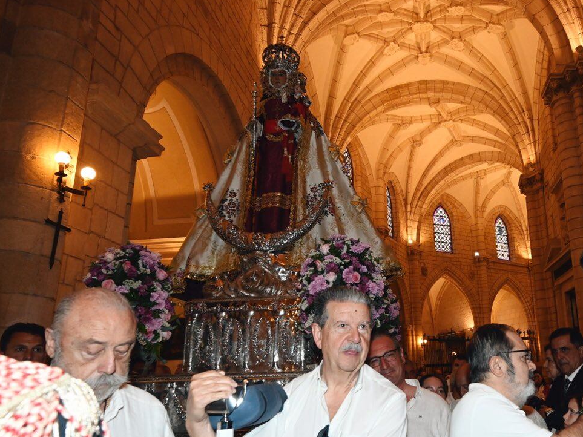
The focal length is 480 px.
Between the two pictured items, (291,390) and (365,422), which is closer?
(365,422)

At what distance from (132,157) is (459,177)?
21372 millimetres

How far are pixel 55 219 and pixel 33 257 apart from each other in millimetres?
479

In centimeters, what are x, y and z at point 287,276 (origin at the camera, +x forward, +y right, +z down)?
(376, 1, 45)

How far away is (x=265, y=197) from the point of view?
14.0 feet

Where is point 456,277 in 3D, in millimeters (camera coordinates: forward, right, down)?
(23786, 8689, 3100)

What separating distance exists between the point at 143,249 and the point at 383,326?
1.88 metres

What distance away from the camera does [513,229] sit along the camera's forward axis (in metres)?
26.4

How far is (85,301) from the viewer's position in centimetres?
219

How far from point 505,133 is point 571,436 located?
2101 cm

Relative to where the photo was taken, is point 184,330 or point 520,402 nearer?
point 520,402

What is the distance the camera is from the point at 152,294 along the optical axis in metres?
3.64

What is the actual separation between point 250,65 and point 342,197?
792 centimetres

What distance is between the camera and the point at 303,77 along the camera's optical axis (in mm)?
5002

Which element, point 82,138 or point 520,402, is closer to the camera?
point 520,402

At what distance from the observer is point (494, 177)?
2567cm

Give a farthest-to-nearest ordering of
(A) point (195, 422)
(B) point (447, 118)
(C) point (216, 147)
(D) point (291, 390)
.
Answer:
(B) point (447, 118) > (C) point (216, 147) > (D) point (291, 390) > (A) point (195, 422)

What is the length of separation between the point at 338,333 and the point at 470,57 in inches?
688

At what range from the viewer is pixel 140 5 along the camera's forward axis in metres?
7.12

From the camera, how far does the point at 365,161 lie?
853 inches

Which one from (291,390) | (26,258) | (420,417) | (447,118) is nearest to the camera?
(291,390)

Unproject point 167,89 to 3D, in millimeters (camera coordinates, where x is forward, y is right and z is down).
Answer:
(8860, -1917, -2113)

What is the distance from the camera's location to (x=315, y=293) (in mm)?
3135
